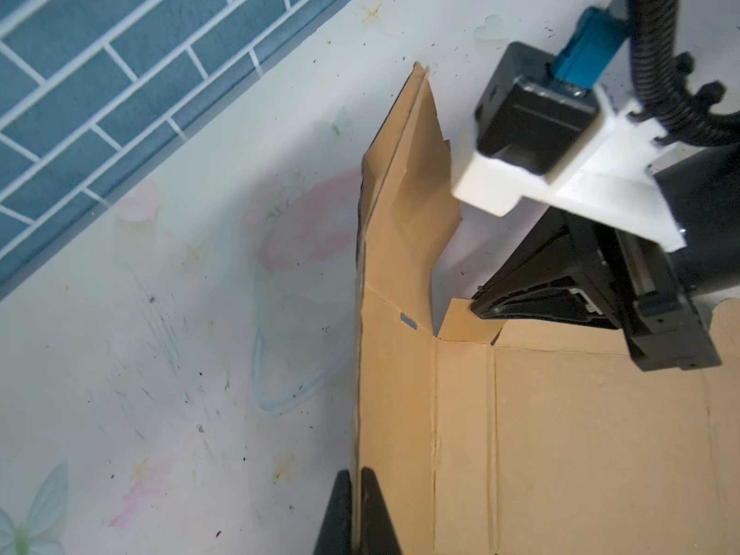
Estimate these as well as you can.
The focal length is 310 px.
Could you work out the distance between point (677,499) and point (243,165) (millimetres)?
approx 464 mm
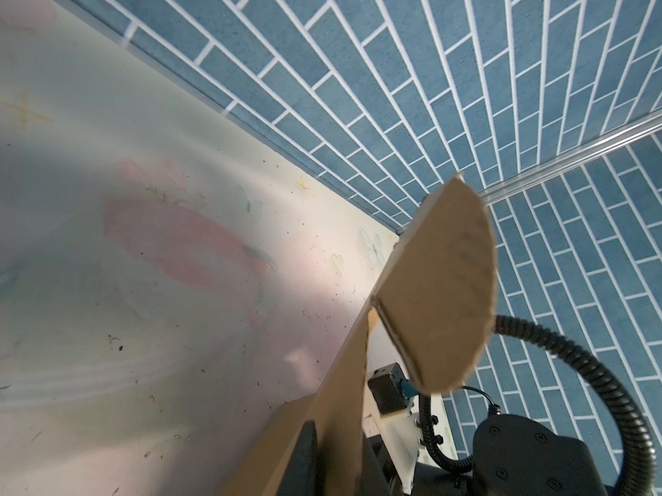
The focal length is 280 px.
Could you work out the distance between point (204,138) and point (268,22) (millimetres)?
approx 142 mm
